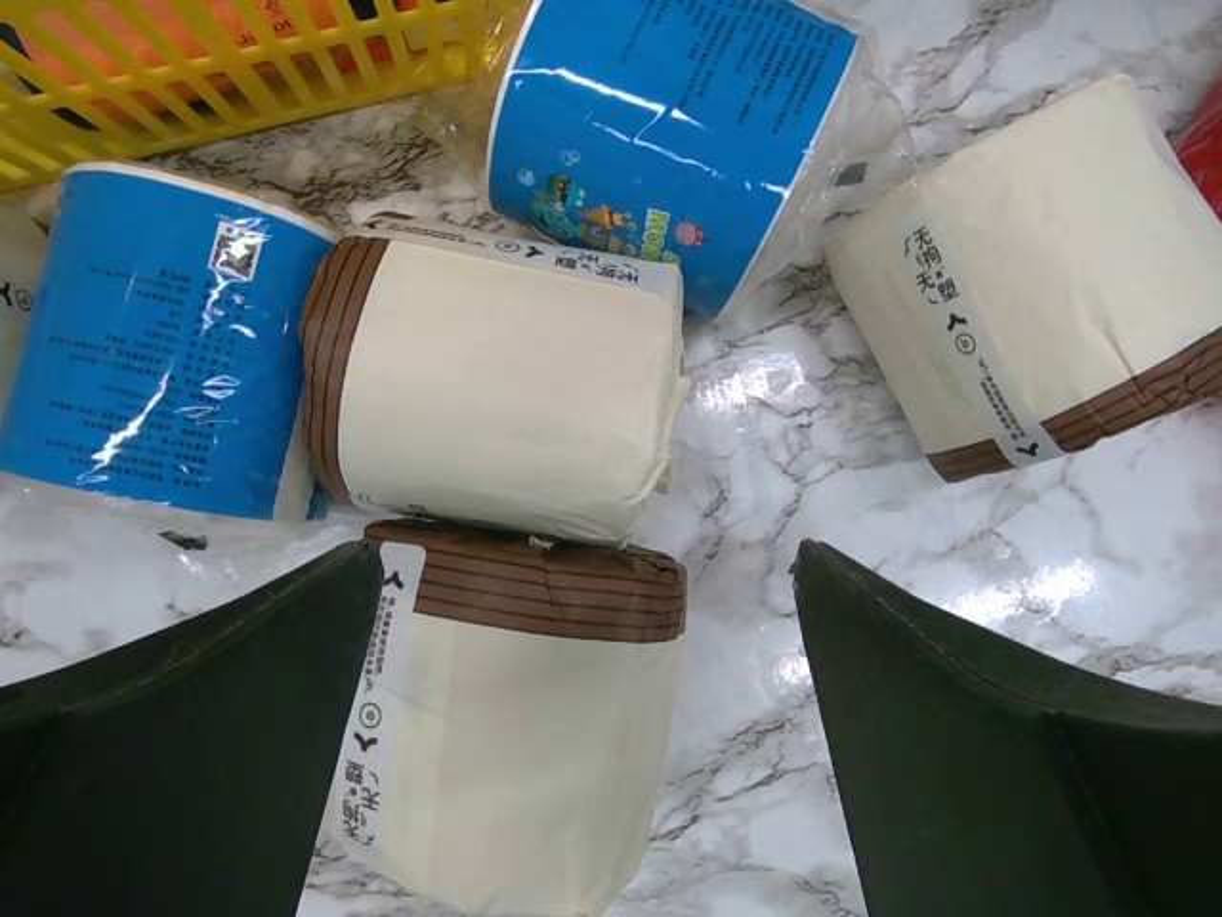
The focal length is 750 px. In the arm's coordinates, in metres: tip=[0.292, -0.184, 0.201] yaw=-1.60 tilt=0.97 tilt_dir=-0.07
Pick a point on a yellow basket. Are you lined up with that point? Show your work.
Yellow basket: at (107, 77)
Spot straight below the gripper: (582, 551)
Offset right in the picture ≈ -0.168 m
Offset up in the picture ≈ 0.168 m
Picture right, in the arm's axes = (cos(yaw), sin(yaw)) = (cos(-1.60), sin(-1.60)) = (-0.029, -1.000)
Picture up, in the arm's axes = (-sin(yaw), cos(yaw)) = (1.000, -0.029)
Move = offset right · picture right + offset up · picture up = -0.168 · (-0.029, -1.000) + 0.168 · (1.000, -0.029) = (0.173, 0.163) m
Target = tip + move = (0.292, -0.184) + (0.173, 0.163) = (0.465, -0.021) m
Distance to move = √(0.173² + 0.163²) = 0.238 m
Lined up (within 0.02 m)? 0.238 ≥ 0.02, so no
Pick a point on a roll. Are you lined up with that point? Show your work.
Roll: at (1033, 287)
Spot straight below the gripper: (582, 551)
Offset right in the picture ≈ 0.150 m
Offset up in the picture ≈ 0.084 m
Picture right, in the arm's axes = (cos(yaw), sin(yaw)) = (cos(-1.60), sin(-1.60)) = (-0.029, -1.000)
Picture up, in the arm's axes = (-sin(yaw), cos(yaw)) = (1.000, -0.029)
Move = offset right · picture right + offset up · picture up = 0.150 · (-0.029, -1.000) + 0.084 · (1.000, -0.029) = (0.080, -0.152) m
Target = tip + move = (0.292, -0.184) + (0.080, -0.152) = (0.372, -0.336) m
Distance to move = √(0.080² + (-0.152)²) = 0.172 m
Lined up (within 0.02 m)? 0.172 ≥ 0.02, so no
